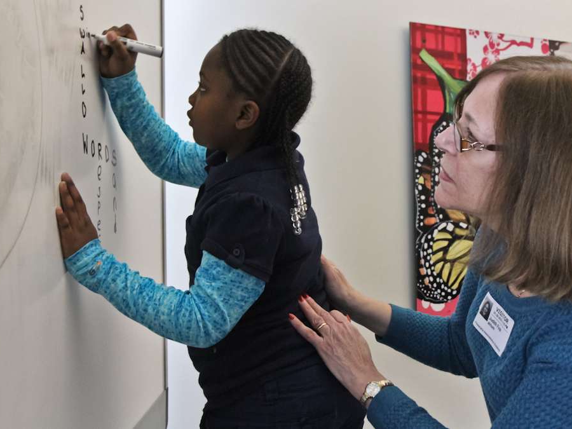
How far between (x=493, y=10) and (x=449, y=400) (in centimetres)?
132

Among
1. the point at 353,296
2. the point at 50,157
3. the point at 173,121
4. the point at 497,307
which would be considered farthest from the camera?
the point at 173,121

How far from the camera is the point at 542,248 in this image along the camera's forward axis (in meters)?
0.83

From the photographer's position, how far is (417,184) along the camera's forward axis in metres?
1.93

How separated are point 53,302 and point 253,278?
0.26 m

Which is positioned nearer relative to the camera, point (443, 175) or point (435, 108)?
point (443, 175)

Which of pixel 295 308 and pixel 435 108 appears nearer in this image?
pixel 295 308

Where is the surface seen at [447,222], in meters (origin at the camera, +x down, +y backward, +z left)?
(0.03, -1.97, -0.52)

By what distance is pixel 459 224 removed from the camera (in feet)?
6.52

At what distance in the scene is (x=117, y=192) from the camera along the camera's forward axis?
1.04 meters

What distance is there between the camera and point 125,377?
1.10 meters

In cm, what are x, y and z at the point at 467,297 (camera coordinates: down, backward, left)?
(16, -118, -35)

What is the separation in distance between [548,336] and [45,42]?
0.74 metres

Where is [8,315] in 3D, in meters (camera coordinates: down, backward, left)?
(0.10, -0.64, 0.28)

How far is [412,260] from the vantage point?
6.41 ft

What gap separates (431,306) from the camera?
6.41 ft

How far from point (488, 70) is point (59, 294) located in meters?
0.70

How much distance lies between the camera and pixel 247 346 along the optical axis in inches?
38.4

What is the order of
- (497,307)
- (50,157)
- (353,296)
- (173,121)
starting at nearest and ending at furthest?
(50,157)
(497,307)
(353,296)
(173,121)

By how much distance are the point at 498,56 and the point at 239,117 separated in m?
1.39

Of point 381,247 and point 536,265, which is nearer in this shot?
point 536,265

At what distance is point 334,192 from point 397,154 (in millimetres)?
241

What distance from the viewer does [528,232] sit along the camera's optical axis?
2.79ft
